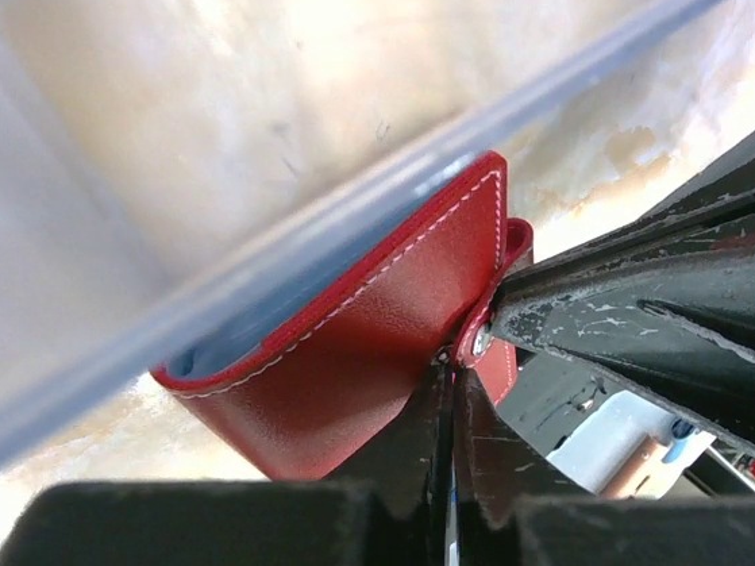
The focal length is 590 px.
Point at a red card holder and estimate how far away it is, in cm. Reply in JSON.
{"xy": [315, 391], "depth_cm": 11.4}
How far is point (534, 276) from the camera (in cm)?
14.0
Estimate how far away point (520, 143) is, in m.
0.14
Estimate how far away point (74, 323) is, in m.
0.09
